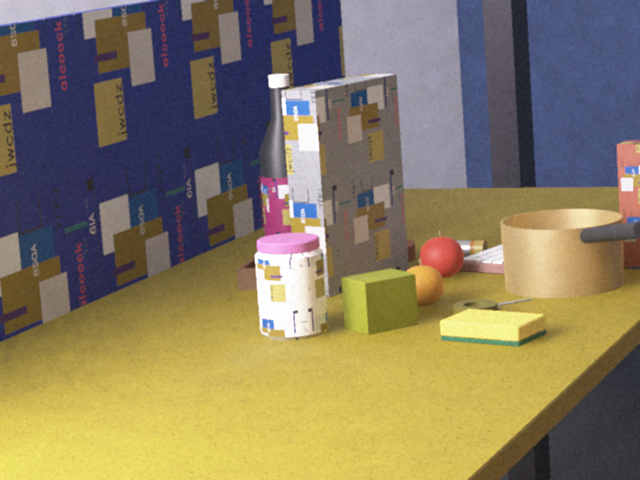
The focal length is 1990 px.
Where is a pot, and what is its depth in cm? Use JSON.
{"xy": [565, 252], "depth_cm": 270.3}
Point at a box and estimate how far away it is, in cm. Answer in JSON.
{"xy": [380, 301], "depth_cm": 257.6}
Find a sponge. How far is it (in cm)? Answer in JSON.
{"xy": [493, 327], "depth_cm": 246.5}
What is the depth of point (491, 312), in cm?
253.6
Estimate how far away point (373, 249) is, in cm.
291.1
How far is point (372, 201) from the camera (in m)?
2.903
